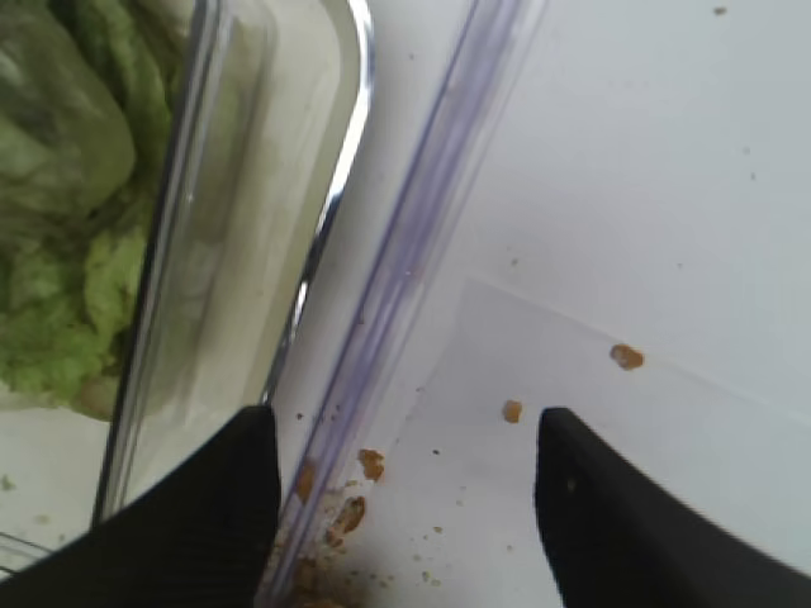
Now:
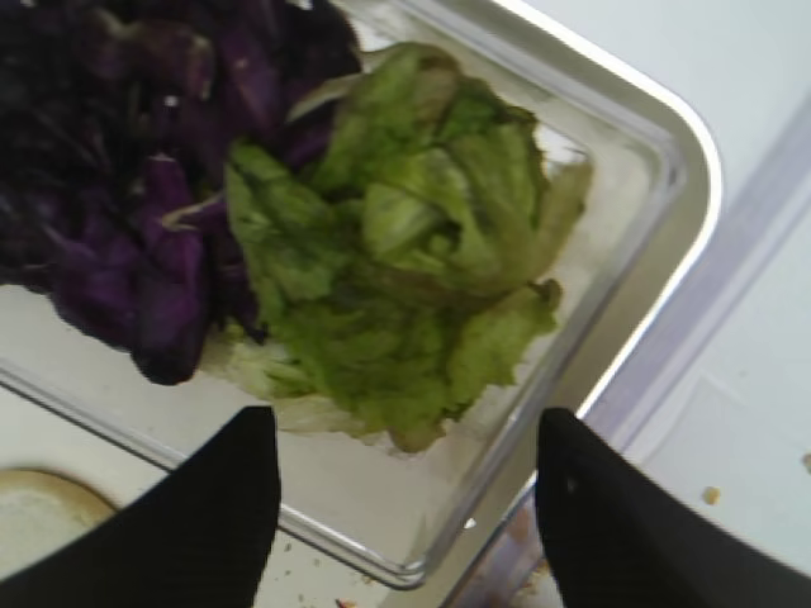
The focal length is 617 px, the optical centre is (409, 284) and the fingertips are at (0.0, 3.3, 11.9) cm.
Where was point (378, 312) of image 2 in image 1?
out of view
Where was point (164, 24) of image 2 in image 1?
out of view
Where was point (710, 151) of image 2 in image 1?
out of view
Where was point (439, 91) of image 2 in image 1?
out of view
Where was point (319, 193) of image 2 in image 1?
out of view
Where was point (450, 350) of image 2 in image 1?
[81, 290]
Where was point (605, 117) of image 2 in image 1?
out of view
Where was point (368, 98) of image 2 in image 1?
out of view
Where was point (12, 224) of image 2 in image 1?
out of view
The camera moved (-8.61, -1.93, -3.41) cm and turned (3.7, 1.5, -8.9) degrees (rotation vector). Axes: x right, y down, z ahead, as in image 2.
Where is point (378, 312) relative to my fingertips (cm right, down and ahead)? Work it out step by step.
Match in image 1: out of view, so can't triangulate
Estimated depth ≈ 16.1 cm
Right of the camera = (x − centre x) × depth ÷ focal length = (378 − 409) × 16.1 ÷ 617 = -0.8 cm
Down from the camera = (y − centre y) × depth ÷ focal length = (312 − 284) × 16.1 ÷ 617 = 0.7 cm
Offset = (right, down, depth) − fingertips = (-0.8, 0.7, 16.1) − (0.0, 3.3, 11.9) = (-0.8, -2.6, 4.2) cm
Between the fingers? no
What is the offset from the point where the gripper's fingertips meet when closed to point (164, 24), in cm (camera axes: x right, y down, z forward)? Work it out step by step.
Match in image 1: out of view, so can't triangulate
Estimated depth ≈ 16.2 cm
Right of the camera = (x − centre x) × depth ÷ focal length = (164 − 409) × 16.2 ÷ 617 = -6.4 cm
Down from the camera = (y − centre y) × depth ÷ focal length = (24 − 284) × 16.2 ÷ 617 = -6.8 cm
Offset = (right, down, depth) − fingertips = (-6.4, -6.8, 16.2) − (0.0, 3.3, 11.9) = (-6.4, -10.1, 4.3) cm
Between the fingers? no
